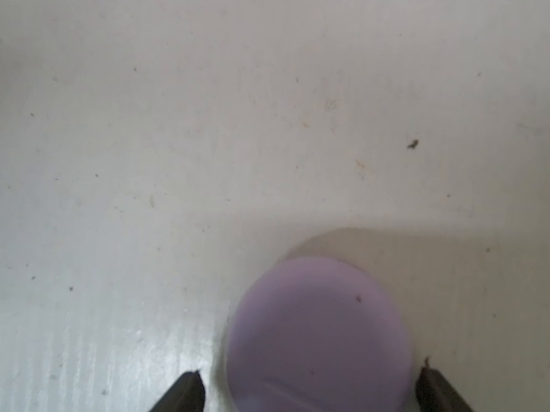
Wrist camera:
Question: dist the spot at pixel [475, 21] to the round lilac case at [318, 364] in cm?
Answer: 10.3 cm

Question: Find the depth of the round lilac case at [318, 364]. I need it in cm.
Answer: 8.9 cm

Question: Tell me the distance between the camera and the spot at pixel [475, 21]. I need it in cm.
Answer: 9.3 cm

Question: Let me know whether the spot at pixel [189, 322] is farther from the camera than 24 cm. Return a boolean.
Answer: False

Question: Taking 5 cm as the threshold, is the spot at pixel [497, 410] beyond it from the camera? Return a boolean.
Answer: True

